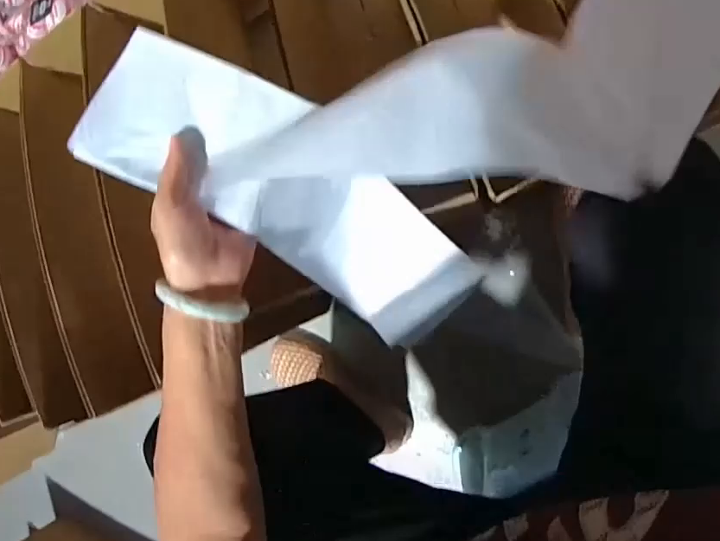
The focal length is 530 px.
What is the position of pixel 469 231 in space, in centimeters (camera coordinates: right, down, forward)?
(16.1, -5.7, 76.8)

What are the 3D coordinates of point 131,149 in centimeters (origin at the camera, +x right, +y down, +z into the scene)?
(-18.3, -8.2, 37.8)

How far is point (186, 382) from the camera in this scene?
353mm

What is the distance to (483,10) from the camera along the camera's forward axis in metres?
0.742

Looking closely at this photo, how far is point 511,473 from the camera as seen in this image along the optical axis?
61.9cm

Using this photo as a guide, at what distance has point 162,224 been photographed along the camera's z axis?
0.351 m

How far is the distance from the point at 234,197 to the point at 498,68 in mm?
207

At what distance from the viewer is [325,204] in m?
0.463

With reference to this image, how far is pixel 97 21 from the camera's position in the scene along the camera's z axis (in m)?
0.634

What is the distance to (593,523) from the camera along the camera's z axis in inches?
9.82

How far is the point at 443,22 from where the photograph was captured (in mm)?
742

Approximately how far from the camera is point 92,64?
0.616 meters

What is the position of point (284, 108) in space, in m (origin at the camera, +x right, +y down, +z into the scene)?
(-0.062, -0.120, 0.394)
